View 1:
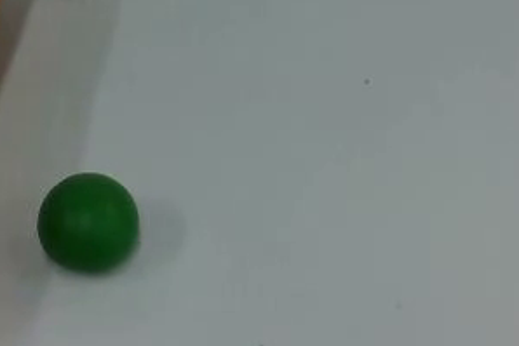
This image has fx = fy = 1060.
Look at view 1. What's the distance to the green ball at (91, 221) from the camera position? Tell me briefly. 0.444 metres from the camera.
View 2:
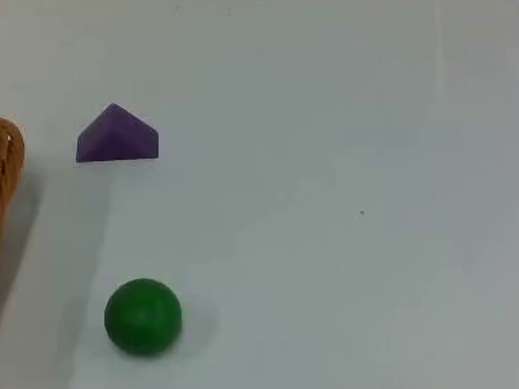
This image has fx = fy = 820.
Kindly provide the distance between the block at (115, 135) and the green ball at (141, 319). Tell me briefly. Roughly 0.180 metres in a straight line.
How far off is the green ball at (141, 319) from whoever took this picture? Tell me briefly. Close to 0.447 metres.
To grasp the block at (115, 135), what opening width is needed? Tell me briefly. The block at (115, 135): about 0.038 metres.
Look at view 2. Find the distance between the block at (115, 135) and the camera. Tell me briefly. Looks like 0.573 metres.
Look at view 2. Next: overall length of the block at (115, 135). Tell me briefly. 0.056 metres.
